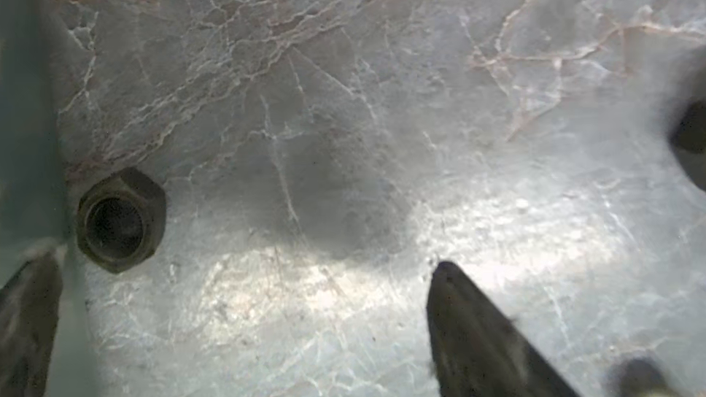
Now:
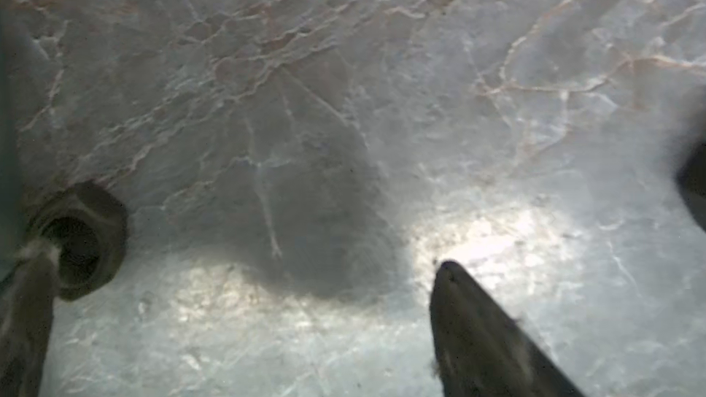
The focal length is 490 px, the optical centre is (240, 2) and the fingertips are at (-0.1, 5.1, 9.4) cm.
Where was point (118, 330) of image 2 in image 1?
[152, 291]
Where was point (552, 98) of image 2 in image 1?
[546, 67]
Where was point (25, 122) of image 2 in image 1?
[64, 104]
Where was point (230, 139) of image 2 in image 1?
[248, 114]
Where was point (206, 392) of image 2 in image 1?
[233, 347]
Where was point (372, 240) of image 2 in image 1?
[381, 203]
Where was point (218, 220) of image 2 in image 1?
[239, 189]
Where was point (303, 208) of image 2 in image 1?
[316, 176]
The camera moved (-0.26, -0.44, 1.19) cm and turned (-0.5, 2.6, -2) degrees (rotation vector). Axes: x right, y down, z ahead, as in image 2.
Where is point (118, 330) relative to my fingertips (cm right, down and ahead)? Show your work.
Match in image 1: (152, 291)
Lens distortion: small
With the camera's turn undone = (152, 291) rotated by (0.5, -2.6, 2) degrees = (119, 284)
Disparity in y = 284 − 330 = -46 px
Pixels from centre = 284 − 2 = 282 px
Depth = (focal length × move down − pixels from centre × move ahead) ÷ disparity = (490 × (-0.44) − 282 × 1.19) ÷ (-46) = (-215.6 − 335.58) ÷ (-46) = -551.18 ÷ (-46) = 12.0 cm
Right of the camera ≈ -3.0 cm
Down from the camera ≈ 7.5 cm
From the fingertips = (right, down, depth) − fingertips = (-3.0, 7.5, 12.0) − (-0.1, 5.1, 9.4) = (-2.9, 2.4, 2.6) cm
Between the fingers? no
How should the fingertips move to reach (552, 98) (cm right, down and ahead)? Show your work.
Match in image 1: (546, 67)
Lens distortion: small
With the camera's turn undone = (546, 67) rotated by (0.5, -2.6, 2) degrees = (513, 71)
Disparity in x = 513 − 552 = -39 px
Pixels from centre = 513 − 240 = 273 px
Depth = (focal length × move right − pixels from centre × move ahead) ÷ disparity = (490 × (-0.26) − 273 × 1.19) ÷ (-39) = (-127.4 − 324.87) ÷ (-39) = -452.27 ÷ (-39) = 11.6 cm
Right of the camera ≈ 7.4 cm
Down from the camera ≈ 2.1 cm
From the fingertips = (right, down, depth) − fingertips = (7.4, 2.1, 11.6) − (-0.1, 5.1, 9.4) = (7.5, -3.0, 2.2) cm
Between the fingers? no
